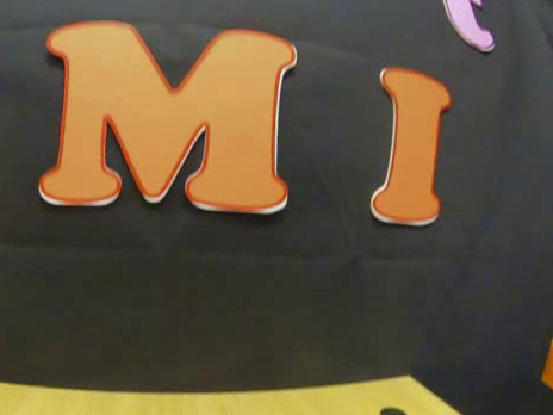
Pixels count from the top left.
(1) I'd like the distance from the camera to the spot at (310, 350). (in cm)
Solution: 67.1 cm.
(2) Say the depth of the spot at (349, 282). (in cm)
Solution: 66.7 cm.
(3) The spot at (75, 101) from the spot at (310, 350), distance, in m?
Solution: 0.627 m.
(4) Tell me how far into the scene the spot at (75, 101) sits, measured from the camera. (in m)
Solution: 0.487 m.
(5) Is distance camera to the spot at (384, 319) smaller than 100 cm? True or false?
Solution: True.
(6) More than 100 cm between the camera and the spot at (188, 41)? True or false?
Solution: False.
